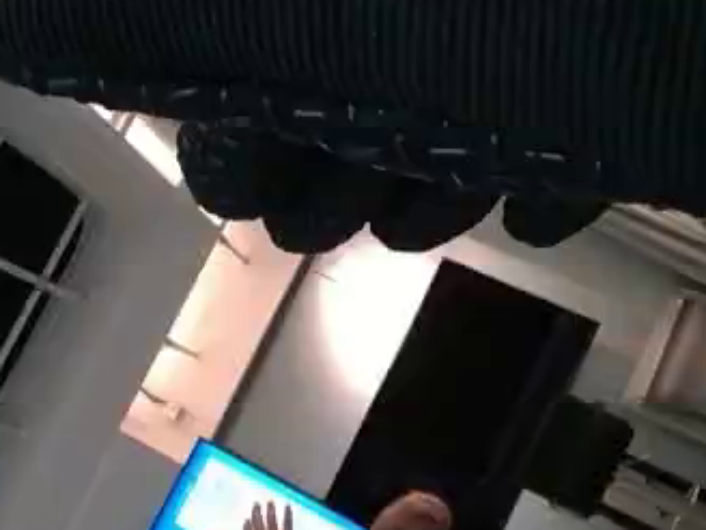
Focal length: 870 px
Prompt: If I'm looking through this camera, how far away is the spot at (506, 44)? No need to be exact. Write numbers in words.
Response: Seven centimetres

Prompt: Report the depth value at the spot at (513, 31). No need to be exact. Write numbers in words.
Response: Seven centimetres

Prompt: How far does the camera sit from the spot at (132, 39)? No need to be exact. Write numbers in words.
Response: Nine centimetres

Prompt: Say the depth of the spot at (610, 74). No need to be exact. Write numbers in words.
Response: Seven centimetres

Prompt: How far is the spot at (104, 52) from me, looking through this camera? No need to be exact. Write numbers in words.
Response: Nine centimetres

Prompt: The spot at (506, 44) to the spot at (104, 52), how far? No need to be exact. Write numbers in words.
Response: Four centimetres

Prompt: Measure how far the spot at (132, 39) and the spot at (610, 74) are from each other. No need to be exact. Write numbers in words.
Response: Five centimetres

